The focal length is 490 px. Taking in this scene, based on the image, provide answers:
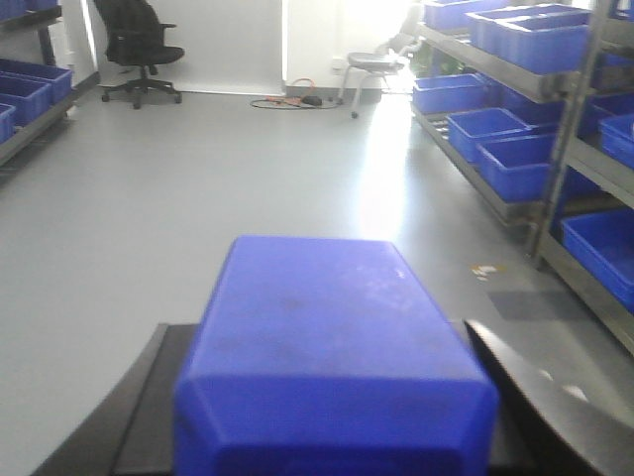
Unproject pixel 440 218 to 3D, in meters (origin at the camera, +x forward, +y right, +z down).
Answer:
(2.417, 0.626, -0.012)

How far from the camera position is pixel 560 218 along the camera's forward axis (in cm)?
190.8

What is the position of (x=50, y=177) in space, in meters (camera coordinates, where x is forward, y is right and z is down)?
(2.754, -1.473, -0.246)

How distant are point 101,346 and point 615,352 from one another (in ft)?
5.426

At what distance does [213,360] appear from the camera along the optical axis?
0.233 ft

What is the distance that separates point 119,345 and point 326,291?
65.33 inches

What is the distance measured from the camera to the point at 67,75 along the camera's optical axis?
10.873ft

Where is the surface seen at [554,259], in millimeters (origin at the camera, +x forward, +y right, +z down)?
(1865, 915, 146)

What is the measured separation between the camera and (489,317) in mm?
1734

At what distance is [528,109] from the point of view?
2685 millimetres

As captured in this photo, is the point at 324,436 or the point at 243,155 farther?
the point at 243,155

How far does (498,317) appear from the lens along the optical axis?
173.4 centimetres

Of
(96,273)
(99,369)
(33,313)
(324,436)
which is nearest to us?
(324,436)

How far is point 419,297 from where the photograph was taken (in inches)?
3.66

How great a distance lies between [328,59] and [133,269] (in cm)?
307.4

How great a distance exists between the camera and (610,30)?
156.0 centimetres

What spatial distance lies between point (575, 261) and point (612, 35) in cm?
75.8

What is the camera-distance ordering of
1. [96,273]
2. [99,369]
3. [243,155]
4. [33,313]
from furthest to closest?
[243,155], [96,273], [33,313], [99,369]

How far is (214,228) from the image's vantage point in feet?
7.496

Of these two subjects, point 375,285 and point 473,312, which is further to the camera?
point 473,312

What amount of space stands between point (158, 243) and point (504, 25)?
71.02 inches

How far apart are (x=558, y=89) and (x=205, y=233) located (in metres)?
1.575
